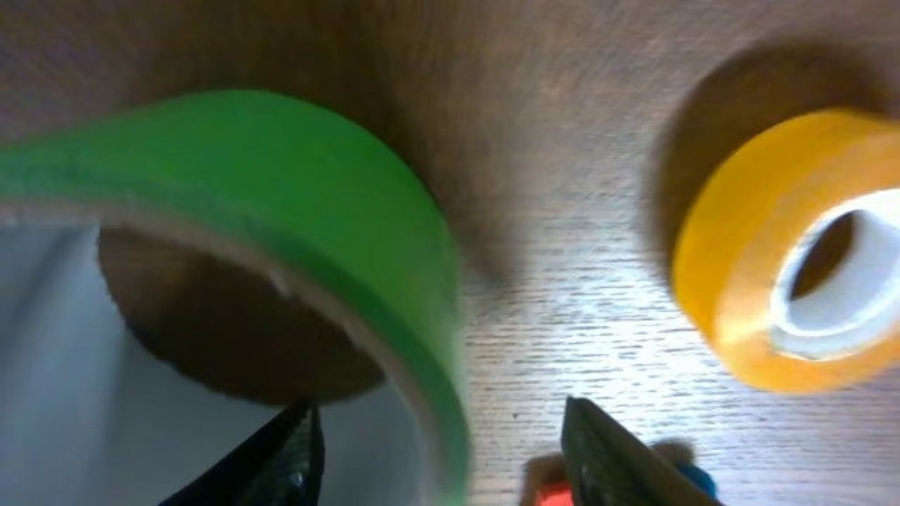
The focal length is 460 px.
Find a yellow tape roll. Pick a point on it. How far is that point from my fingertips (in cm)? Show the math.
Where the fingertips would meet: pixel (445, 419), depth ≈ 9.5 cm
Yellow tape roll: pixel (813, 173), depth ≈ 7.8 cm
Ahead = object depth - fingertip depth = 7.8 - 9.5 = -1.7 cm
Right of the fingertips ≈ 6.4 cm
Down from the fingertips ≈ -4.8 cm
Straight-line distance = sqrt(ahead^2 + right^2 + down^2) = sqrt((-1.7)^2 + 6.4^2 + (-4.8)^2) = 8.2 cm
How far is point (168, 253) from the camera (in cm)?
10.3
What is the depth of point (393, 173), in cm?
8.9
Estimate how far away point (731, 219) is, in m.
0.09
